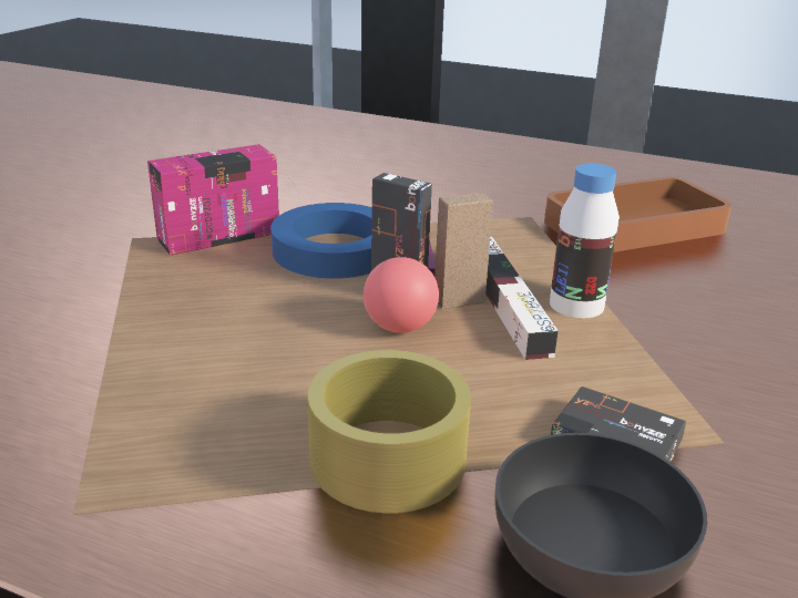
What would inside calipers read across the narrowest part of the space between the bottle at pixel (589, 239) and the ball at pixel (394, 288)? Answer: 10 cm.
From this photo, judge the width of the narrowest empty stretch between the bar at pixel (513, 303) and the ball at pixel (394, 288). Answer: 5 cm.
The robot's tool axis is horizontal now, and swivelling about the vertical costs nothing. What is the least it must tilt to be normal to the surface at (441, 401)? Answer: 0 deg.
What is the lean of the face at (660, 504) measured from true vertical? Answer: 28 deg.
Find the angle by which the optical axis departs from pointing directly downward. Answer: 62 deg.
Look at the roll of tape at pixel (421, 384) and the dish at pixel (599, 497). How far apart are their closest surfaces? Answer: 3 cm.
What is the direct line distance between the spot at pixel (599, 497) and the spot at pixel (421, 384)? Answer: 12 cm.
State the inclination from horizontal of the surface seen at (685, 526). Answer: 69 deg.
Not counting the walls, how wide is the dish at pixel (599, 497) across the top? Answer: 10 cm.
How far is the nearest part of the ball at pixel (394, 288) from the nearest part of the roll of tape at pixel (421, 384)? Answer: 8 cm.
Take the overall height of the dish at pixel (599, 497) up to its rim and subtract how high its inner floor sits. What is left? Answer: 3 cm.
